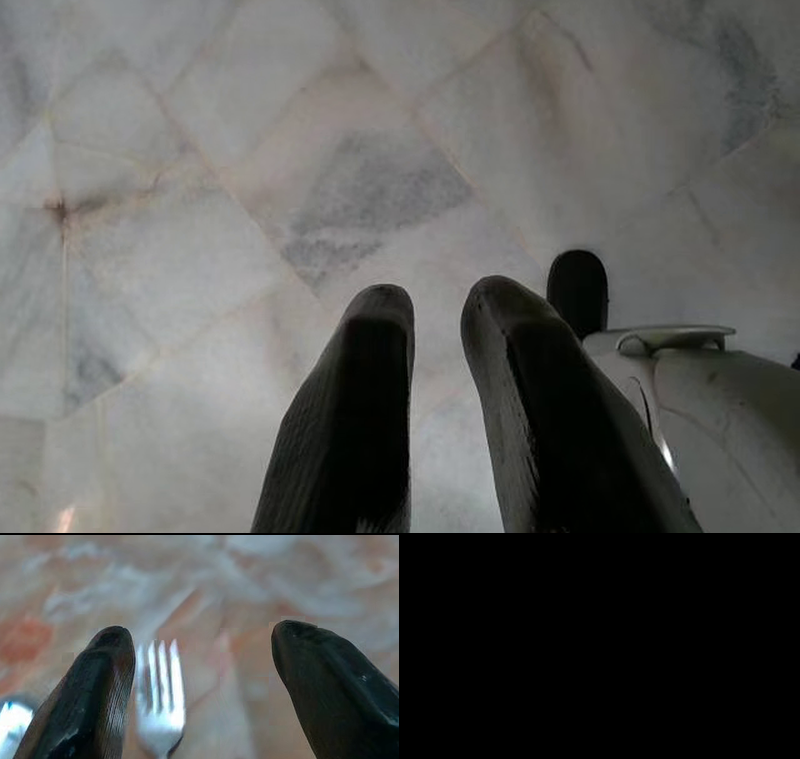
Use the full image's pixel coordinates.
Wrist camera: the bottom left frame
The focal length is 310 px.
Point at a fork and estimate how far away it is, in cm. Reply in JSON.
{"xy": [158, 699], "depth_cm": 15.5}
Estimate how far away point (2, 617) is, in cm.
21.2
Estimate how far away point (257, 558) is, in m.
0.249
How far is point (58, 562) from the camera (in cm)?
26.1
